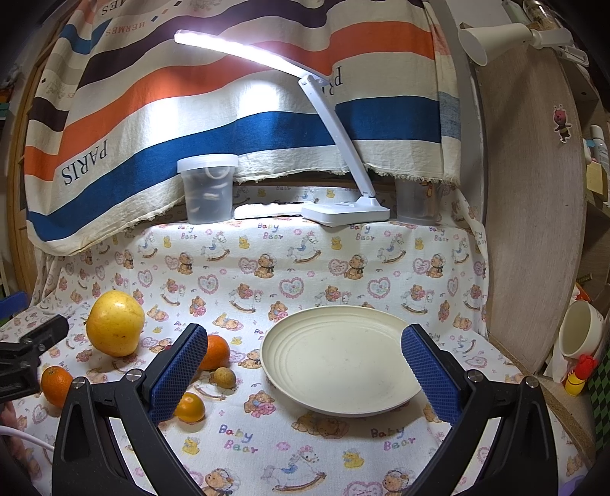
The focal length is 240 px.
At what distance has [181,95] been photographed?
0.960 feet

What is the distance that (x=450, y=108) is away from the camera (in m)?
0.21

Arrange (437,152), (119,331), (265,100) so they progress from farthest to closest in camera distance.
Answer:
(265,100) > (437,152) > (119,331)

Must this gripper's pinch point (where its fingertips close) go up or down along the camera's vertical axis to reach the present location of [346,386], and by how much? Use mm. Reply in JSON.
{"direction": "down", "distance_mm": 95}

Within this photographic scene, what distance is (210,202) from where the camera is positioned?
334 mm

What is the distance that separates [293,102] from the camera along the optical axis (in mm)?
334

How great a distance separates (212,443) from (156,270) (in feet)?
0.99

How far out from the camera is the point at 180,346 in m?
0.08

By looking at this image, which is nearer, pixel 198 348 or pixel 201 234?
pixel 198 348

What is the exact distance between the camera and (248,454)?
0.13 m

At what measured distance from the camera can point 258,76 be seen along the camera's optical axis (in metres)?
0.29

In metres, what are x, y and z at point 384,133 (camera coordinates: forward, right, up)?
(0.277, 0.109, 0.170)

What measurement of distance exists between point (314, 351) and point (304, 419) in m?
0.10

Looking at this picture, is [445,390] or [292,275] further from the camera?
[292,275]

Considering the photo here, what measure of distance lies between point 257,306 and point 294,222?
0.14 meters

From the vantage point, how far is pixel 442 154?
0.831 feet

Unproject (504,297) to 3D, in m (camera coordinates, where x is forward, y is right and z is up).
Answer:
(0.260, 0.310, -0.063)

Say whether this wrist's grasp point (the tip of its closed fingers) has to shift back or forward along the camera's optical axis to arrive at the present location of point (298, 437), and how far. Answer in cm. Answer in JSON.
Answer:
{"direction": "forward", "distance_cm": 2.5}

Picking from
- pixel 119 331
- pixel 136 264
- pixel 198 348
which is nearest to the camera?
pixel 198 348

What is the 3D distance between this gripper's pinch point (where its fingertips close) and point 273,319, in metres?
0.22

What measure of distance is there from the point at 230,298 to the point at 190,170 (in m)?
0.21

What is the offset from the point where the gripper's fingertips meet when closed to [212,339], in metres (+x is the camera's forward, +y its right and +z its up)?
(0.101, -0.102, -0.053)

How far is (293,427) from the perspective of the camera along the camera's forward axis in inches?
6.51

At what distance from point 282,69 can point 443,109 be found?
0.741 feet

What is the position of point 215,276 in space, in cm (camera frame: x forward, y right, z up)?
(34.2, -13.8, -3.0)

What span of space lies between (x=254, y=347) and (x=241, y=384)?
0.230ft

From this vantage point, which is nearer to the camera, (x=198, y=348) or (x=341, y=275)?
(x=198, y=348)
